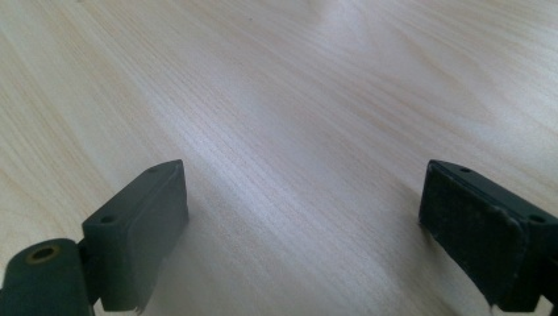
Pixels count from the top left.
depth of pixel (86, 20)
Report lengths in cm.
Its depth is about 15.4 cm.
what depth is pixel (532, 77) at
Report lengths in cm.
Roughly 13.3 cm from the viewpoint.
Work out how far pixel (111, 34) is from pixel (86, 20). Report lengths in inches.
Roughly 0.8 in.
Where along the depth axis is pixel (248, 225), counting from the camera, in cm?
Somewhere near 10.1 cm.
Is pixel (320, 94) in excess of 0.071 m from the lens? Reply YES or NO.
YES
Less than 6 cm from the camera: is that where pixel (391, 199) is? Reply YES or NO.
NO
